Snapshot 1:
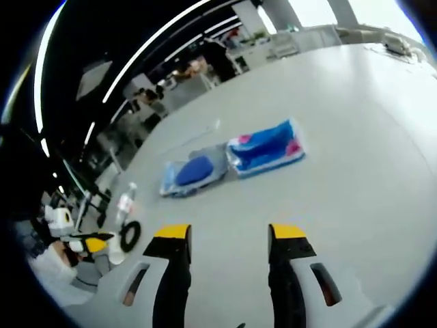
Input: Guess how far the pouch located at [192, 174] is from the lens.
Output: approximately 32.5cm
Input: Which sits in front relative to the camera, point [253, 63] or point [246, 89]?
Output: point [246, 89]
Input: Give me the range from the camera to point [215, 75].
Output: approximately 243.4cm
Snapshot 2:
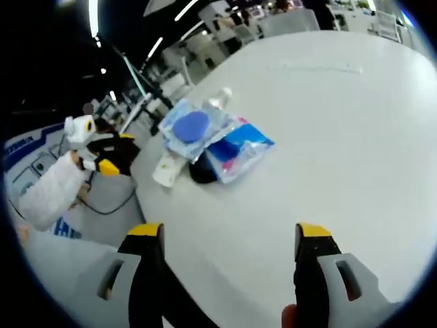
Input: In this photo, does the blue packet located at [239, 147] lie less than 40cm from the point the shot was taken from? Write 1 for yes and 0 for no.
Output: 1
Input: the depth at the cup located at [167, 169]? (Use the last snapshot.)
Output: approximately 27.8cm
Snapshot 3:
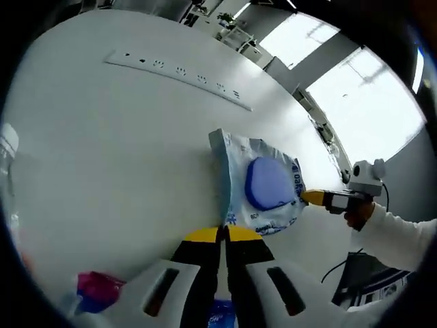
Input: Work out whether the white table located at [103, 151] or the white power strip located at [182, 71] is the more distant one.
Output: the white power strip
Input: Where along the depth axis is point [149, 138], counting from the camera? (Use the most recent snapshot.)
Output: approximately 12.2cm
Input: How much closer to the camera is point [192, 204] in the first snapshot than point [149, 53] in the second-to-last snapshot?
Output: 299.3cm
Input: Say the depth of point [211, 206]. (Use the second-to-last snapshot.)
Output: approximately 22.6cm
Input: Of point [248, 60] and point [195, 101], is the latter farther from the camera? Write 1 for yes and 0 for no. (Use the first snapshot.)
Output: 0
